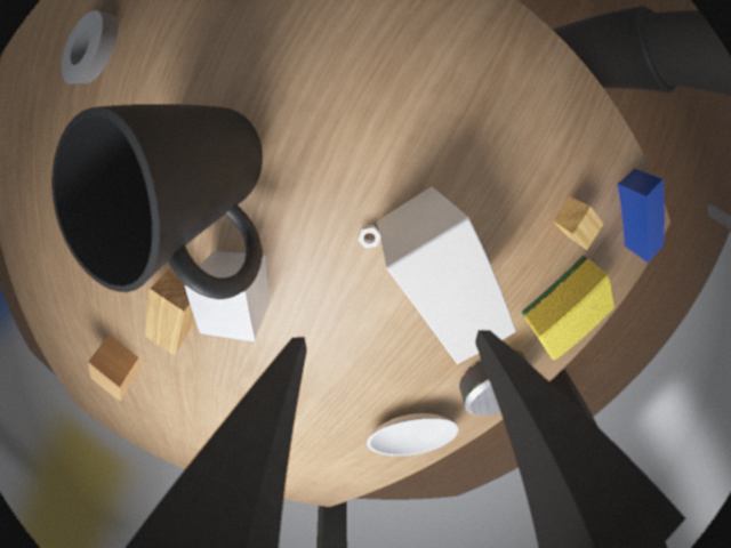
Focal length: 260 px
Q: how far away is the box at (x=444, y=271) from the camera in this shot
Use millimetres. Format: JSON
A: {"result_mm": 119}
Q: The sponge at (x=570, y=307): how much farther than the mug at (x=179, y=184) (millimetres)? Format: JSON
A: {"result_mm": 106}
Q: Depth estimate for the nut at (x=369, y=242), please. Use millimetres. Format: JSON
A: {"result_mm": 175}
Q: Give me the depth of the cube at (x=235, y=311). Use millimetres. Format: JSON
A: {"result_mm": 152}
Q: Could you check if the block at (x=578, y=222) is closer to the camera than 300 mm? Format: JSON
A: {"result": true}
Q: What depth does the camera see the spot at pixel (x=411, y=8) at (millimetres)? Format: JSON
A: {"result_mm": 99}
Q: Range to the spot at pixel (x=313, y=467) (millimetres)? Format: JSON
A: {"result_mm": 411}
